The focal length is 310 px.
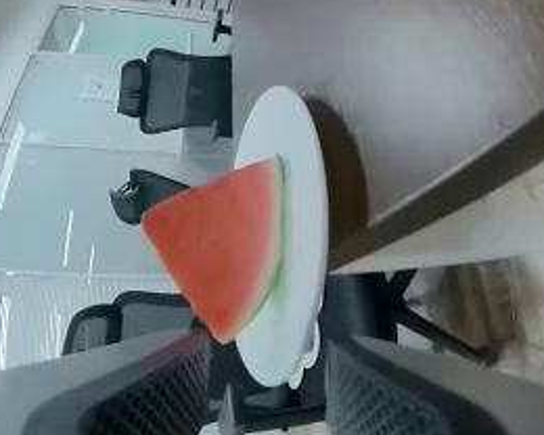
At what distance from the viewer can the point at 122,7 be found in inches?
122.30

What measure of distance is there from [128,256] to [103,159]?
0.866 metres

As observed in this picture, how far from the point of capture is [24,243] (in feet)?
6.725

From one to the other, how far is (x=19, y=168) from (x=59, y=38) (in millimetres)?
1655

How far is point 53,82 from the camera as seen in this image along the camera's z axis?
98.82 inches

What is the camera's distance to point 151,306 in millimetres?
1040

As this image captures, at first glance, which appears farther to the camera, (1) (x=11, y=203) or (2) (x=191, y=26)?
(2) (x=191, y=26)

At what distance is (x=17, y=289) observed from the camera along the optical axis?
194.4 centimetres

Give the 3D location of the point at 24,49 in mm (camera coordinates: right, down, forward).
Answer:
(-2602, -1705, 2497)

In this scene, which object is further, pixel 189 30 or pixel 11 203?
pixel 189 30

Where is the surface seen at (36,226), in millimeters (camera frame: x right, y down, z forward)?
(-1820, 103, 2116)

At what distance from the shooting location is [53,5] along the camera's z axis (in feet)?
9.076

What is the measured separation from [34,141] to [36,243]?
0.923m

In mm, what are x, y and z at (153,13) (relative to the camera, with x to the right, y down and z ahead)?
(-1454, -2467, 3242)

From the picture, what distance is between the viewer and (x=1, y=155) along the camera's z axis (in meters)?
2.158

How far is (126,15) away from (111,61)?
886mm

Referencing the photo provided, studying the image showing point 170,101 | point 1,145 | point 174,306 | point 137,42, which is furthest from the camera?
point 137,42

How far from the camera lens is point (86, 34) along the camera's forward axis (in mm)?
2867

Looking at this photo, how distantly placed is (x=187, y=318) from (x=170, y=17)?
3.723 metres

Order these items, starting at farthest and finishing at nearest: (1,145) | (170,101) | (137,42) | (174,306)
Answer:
(137,42) > (1,145) > (170,101) > (174,306)

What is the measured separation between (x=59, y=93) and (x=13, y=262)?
5.272ft

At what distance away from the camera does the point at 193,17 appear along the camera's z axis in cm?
339.5
